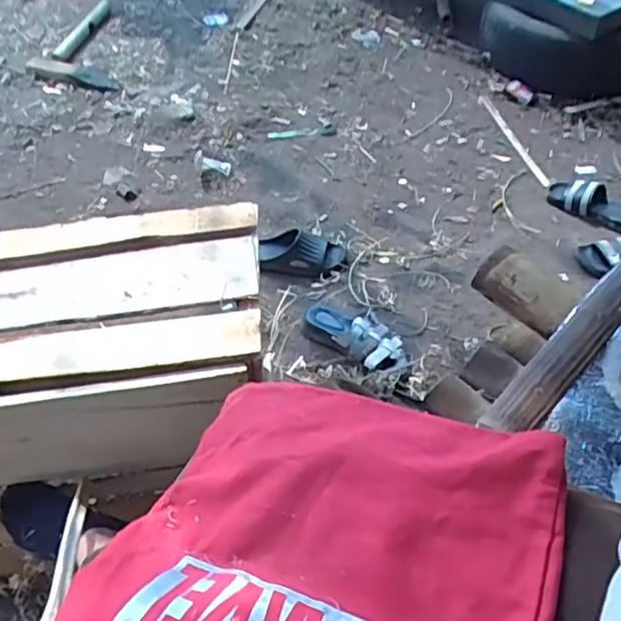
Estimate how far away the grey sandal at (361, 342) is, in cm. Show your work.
Opposite edges: (309, 308), (406, 363)
Physical span ≈ 22.4 cm
Span in pixels = √((406 - 309)² + (363 - 308)²) = 112 px
Focal length ≈ 640 px
Depth = focal length · physical span / span in pixels = 640 · 22.4 / 112 = 128.0 cm
